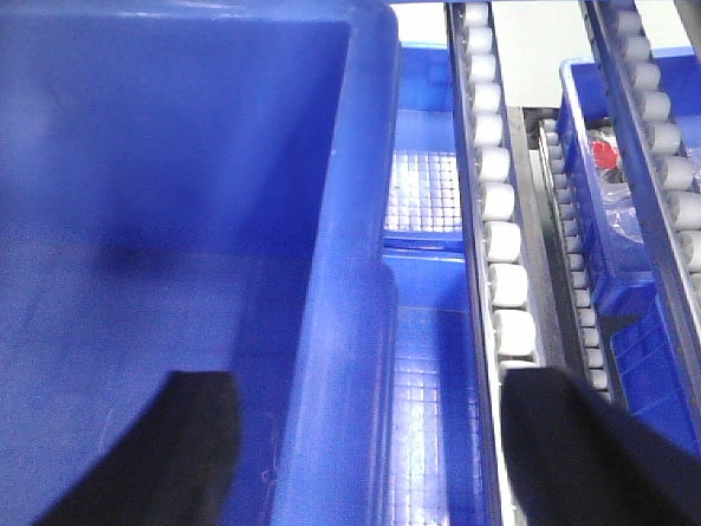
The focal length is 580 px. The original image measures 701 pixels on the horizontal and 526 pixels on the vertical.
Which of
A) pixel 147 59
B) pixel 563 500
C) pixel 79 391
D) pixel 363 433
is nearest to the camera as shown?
pixel 563 500

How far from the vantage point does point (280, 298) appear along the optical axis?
354mm

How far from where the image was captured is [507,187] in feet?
1.453

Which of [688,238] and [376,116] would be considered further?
[688,238]

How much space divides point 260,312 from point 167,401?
248 millimetres

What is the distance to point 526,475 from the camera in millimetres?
96

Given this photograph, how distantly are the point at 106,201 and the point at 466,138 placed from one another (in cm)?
28.0

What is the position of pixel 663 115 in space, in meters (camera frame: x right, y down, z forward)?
(0.254, -0.120, 0.469)

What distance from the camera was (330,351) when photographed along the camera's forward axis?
0.161m

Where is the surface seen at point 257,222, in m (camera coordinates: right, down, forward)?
(-0.052, -0.023, 0.332)

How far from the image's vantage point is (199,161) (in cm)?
28.9

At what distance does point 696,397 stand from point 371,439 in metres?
0.291

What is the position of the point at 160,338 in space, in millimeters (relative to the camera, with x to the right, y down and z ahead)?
(-108, 43, 338)

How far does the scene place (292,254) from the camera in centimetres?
36.5

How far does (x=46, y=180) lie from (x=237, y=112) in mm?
126

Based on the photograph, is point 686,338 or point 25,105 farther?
point 686,338

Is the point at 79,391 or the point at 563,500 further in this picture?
the point at 79,391

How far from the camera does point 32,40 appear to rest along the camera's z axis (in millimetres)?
233

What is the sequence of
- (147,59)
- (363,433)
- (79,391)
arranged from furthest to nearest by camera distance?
1. (79,391)
2. (147,59)
3. (363,433)

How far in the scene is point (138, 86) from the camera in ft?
0.819

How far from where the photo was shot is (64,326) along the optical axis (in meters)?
0.343

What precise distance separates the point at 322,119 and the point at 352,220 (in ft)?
0.300

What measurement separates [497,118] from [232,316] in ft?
0.927
